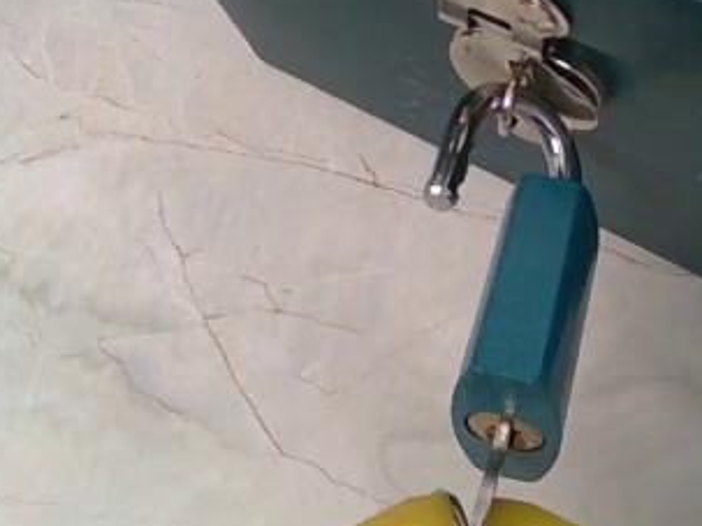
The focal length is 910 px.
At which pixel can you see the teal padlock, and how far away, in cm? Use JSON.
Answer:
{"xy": [527, 313], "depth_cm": 8.8}

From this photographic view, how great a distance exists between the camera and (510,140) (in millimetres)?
146

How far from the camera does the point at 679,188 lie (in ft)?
0.39

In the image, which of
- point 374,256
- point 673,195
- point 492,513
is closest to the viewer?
point 492,513

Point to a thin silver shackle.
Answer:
[492, 135]

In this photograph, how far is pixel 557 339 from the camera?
0.284 feet

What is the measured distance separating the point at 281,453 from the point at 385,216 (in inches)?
1.78

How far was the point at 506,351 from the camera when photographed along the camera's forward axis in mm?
86

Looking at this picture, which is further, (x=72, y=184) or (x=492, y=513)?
(x=72, y=184)

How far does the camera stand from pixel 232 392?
16.3cm

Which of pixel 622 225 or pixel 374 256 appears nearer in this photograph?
pixel 622 225

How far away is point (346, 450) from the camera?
15.2 centimetres

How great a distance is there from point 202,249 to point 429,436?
59 mm

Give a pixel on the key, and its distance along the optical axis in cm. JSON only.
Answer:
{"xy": [483, 503], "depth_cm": 8.9}

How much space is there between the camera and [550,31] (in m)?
0.10

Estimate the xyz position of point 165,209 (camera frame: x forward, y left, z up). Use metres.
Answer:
(0.184, 0.036, 0.011)

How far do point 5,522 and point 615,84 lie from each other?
129 mm

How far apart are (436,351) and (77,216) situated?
0.08 metres

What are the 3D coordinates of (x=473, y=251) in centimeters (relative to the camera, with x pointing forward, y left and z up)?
(15.8, -2.2, 0.2)

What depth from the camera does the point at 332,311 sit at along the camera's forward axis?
163mm
